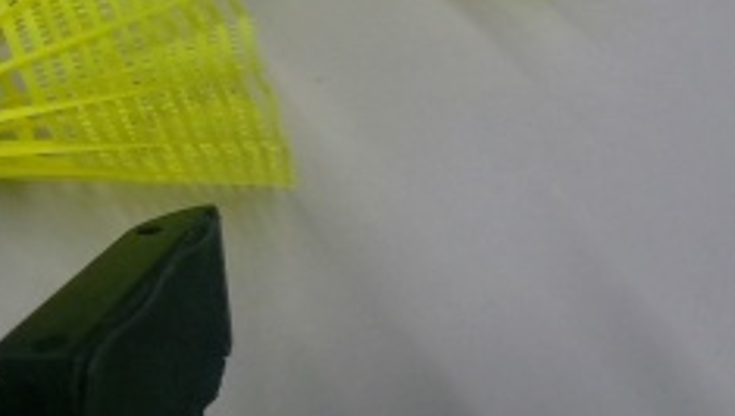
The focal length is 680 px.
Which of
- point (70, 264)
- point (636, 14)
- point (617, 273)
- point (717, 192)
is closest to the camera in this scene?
point (70, 264)

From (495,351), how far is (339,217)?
0.141 feet

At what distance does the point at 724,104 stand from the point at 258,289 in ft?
0.50

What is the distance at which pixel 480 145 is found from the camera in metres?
0.17

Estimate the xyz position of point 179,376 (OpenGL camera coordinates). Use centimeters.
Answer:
(-2.1, -1.9, -8.0)

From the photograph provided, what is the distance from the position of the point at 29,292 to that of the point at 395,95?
0.09m

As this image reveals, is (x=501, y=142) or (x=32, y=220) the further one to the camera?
(x=501, y=142)

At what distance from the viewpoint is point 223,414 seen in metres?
0.12

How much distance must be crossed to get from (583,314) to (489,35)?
0.284 feet

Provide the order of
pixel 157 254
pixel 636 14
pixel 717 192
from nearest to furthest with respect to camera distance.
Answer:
pixel 157 254 < pixel 717 192 < pixel 636 14

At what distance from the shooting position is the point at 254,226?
0.14 meters

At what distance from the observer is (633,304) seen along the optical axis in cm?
15.0

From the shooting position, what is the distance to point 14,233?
13.0 cm

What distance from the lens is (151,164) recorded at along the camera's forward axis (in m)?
0.12

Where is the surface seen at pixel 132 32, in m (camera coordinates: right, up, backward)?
(-0.035, 0.027, -0.107)

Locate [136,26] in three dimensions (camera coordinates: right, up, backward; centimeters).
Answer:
(-3.5, 2.8, -10.7)

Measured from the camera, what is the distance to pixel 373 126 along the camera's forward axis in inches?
6.38

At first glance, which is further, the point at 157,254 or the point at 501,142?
the point at 501,142

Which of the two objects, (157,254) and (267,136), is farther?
(267,136)

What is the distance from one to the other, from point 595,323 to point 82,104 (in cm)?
10.9

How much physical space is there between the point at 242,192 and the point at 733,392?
4.54 inches

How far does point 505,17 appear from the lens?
0.20 metres

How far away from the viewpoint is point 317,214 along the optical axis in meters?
0.14
